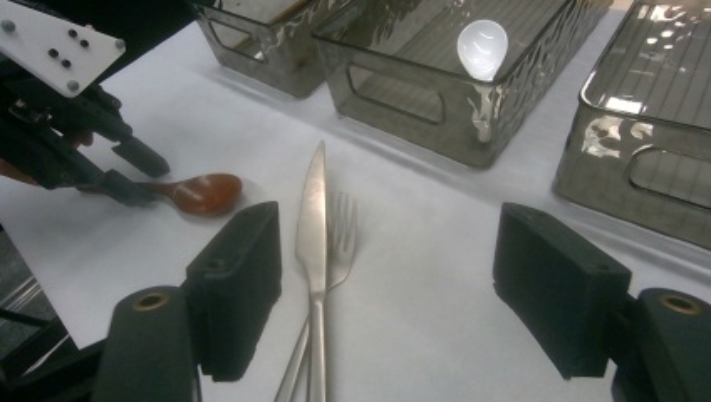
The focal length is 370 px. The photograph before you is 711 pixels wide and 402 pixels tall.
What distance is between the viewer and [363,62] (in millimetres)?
257

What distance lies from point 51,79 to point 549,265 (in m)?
0.27

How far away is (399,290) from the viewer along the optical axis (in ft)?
0.73

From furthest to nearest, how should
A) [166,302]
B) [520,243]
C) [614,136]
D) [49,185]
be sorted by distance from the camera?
[49,185] → [614,136] → [520,243] → [166,302]

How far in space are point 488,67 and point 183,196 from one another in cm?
27.1

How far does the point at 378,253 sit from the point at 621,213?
0.484ft

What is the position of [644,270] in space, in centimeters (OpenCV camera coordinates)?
(16.2, 3.9, 20.2)

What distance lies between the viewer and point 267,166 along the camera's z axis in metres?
0.31

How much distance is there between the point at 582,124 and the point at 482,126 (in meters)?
0.06

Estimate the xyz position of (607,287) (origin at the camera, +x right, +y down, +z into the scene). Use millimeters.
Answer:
(46, 16, 66)

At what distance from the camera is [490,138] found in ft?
0.78

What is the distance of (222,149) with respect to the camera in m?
0.34

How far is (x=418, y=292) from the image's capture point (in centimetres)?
22.1

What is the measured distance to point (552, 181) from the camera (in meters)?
0.25

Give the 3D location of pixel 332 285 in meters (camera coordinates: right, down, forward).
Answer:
(-0.014, 0.054, 0.233)

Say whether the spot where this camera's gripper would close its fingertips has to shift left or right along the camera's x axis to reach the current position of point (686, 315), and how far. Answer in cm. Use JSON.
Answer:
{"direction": "right", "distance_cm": 4.5}

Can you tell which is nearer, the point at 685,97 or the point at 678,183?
the point at 678,183

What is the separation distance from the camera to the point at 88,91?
27.4 cm

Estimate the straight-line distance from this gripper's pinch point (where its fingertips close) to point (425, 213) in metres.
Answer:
0.15

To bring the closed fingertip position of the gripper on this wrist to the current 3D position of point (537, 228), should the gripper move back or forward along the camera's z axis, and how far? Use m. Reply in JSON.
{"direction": "back", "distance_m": 0.029}

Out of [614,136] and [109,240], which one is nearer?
[614,136]

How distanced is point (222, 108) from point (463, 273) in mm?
291

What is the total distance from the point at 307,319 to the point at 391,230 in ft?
0.26

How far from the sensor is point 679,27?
1.022 ft

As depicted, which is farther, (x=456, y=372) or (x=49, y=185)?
(x=49, y=185)

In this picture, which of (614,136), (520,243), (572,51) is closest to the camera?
(520,243)

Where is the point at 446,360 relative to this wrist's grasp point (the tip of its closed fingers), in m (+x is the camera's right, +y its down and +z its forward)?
(0.040, 0.080, 0.083)
